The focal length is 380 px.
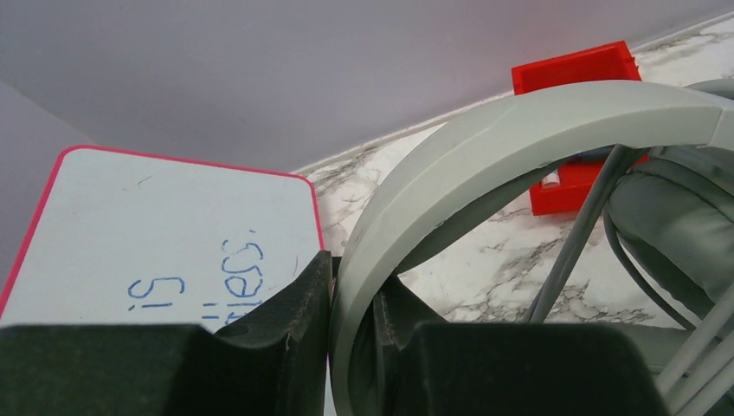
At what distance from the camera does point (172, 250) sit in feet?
1.320

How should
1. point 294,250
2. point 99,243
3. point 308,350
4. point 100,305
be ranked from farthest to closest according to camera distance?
point 294,250 → point 99,243 → point 100,305 → point 308,350

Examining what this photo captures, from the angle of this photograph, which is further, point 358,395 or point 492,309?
point 492,309

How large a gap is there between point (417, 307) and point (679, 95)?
0.083 meters

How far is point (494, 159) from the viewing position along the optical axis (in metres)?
0.089

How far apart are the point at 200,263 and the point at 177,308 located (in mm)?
54

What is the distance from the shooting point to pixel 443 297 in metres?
0.422

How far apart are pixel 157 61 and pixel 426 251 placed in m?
0.487

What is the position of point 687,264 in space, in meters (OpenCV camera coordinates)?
(0.111, 0.018, 0.129)

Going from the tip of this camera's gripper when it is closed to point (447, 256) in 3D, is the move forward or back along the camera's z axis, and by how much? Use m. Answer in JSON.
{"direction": "forward", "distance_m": 0.296}

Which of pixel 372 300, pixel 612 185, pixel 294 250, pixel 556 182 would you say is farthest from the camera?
pixel 294 250

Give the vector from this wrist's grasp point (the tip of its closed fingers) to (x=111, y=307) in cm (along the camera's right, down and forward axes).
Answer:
(-23.3, 6.9, 19.4)

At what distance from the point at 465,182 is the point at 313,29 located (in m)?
0.428

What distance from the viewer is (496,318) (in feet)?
1.272

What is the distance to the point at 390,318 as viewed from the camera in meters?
0.081

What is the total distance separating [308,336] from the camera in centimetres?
7.5

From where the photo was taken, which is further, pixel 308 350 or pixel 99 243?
pixel 99 243

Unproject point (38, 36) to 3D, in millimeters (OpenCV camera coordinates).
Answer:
(-382, -202, 427)

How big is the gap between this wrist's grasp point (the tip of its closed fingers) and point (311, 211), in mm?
379

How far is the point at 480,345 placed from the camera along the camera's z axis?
0.033m

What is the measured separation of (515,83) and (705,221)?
0.357 m

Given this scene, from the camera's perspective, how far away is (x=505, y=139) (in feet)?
0.303

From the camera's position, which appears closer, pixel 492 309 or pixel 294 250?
pixel 492 309

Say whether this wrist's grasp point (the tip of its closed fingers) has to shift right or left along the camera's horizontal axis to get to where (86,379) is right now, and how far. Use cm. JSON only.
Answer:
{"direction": "left", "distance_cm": 1.6}

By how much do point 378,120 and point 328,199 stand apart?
143mm

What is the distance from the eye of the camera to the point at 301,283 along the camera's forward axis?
10.6 cm

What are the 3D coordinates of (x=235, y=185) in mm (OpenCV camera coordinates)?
(-179, -36, 494)
